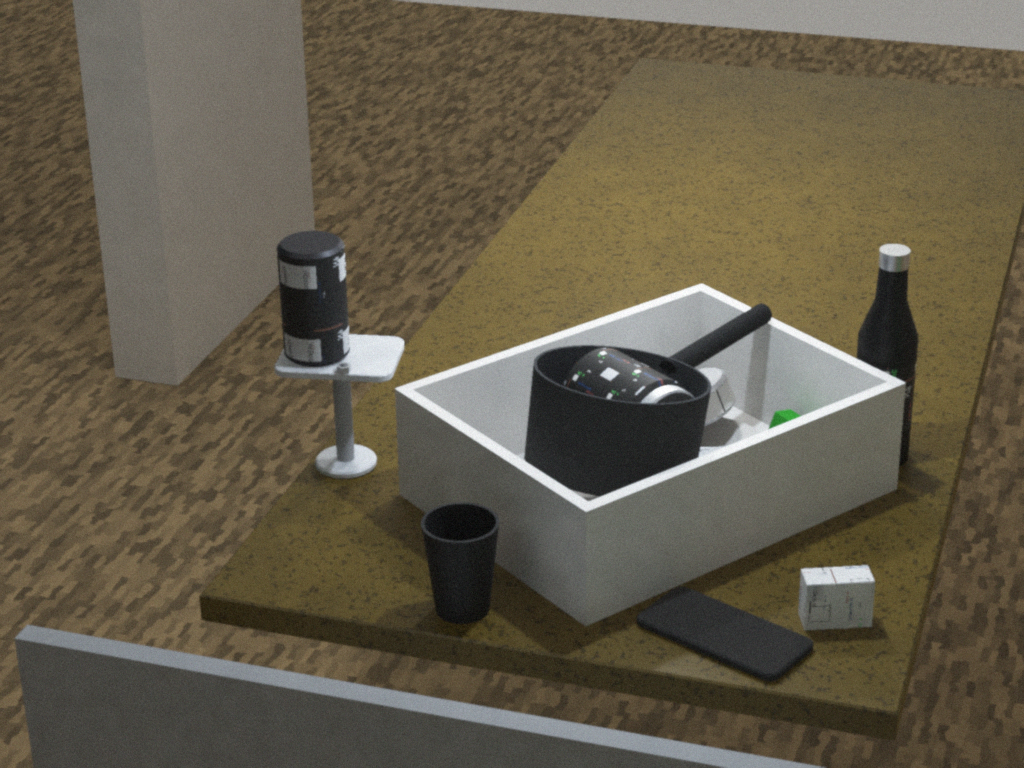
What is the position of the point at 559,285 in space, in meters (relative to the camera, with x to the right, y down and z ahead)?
(0.058, -0.121, 2.510)

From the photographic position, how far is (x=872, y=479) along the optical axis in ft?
6.65

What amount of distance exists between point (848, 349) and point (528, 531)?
0.62 metres

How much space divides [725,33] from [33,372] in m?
2.86

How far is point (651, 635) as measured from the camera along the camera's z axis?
1.83 m

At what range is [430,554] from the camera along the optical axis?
5.991 feet

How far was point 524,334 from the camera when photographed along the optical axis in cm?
238.8

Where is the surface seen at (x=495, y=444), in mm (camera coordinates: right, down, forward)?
(-15, 56, 1903)

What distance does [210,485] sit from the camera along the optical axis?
12.889 feet

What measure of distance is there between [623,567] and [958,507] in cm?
210.2

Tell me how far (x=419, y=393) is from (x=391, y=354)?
0.214ft

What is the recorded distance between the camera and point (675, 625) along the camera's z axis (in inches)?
72.12

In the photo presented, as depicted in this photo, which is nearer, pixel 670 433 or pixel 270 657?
pixel 670 433

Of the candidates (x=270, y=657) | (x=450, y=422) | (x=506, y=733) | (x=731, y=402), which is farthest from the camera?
(x=270, y=657)

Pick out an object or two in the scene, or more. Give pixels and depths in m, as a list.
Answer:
- pot (622,430): 1.868 m
- can (313,298): 1.994 m

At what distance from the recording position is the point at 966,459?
156.70 inches

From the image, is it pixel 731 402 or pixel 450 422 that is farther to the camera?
pixel 731 402

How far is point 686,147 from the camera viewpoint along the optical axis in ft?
9.61
